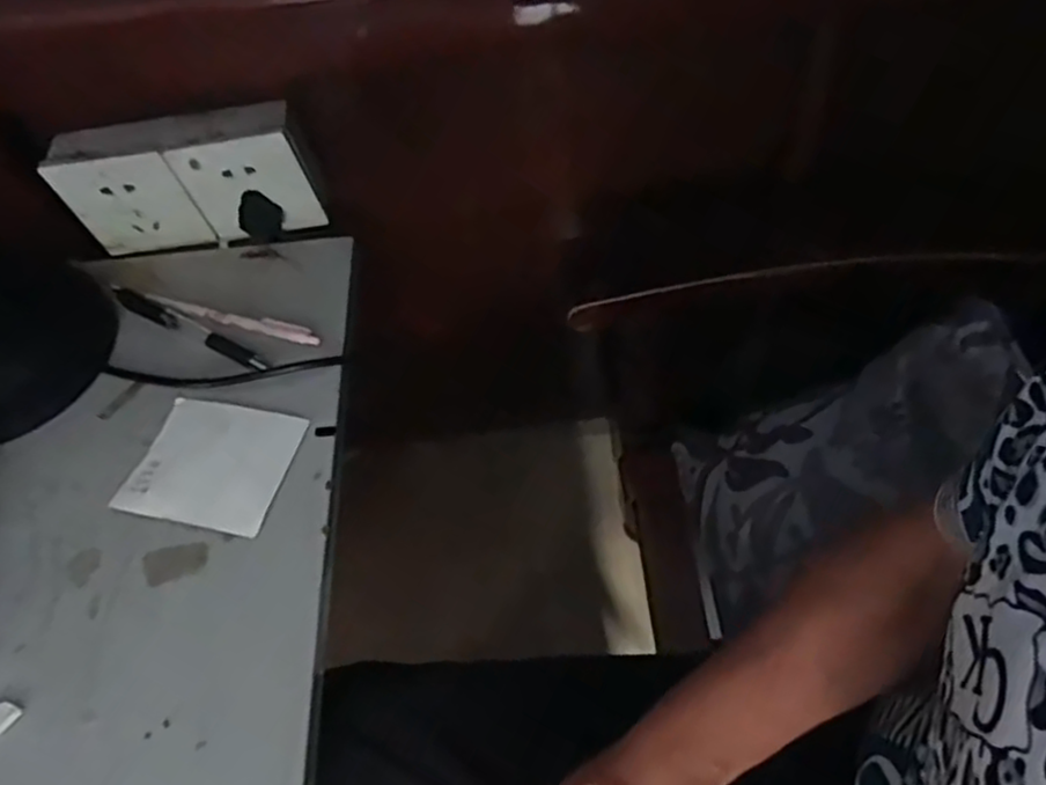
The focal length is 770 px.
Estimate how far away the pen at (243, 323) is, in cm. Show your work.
Edges: (145, 298), (317, 335)
True size across the line of sight: about 12.3 cm
Size in the image = sqrt((317 - 145)^2 + (335 - 298)^2) = 176 px
Depth = focal length * true size / size in the image = 770 * 12.3 / 176 = 53.8 cm
